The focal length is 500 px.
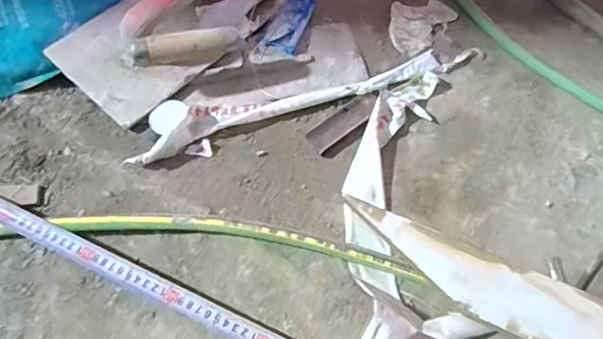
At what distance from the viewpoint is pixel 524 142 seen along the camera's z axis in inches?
23.43

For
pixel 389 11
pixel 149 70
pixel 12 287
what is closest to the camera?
pixel 12 287

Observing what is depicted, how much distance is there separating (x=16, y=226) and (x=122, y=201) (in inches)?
4.22

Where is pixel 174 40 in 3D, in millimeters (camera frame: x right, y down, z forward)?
(-141, -144, 556)

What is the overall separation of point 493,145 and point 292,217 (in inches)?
10.20

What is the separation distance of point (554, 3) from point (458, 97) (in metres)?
0.215

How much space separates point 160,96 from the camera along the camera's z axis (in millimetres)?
610

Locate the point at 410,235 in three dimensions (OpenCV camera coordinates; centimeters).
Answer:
(11.5, 6.9, 52.4)

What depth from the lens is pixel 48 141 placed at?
59.4 cm

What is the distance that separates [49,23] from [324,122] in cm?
36.3

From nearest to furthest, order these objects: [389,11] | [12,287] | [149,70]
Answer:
[12,287] < [149,70] < [389,11]

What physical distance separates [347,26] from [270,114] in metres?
0.177

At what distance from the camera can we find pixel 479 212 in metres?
0.560

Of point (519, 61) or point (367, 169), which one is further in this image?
point (519, 61)

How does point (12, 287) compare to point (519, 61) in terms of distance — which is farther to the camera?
point (519, 61)

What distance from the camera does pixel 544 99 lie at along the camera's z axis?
0.622 metres

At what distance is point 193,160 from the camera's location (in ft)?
1.910

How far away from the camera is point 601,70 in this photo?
631 mm

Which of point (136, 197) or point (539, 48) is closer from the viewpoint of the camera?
point (136, 197)

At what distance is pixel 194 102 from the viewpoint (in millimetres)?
620

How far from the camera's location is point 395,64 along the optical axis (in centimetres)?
64.6

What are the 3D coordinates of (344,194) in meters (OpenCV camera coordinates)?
(0.048, 0.028, 0.558)

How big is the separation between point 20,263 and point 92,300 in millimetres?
90
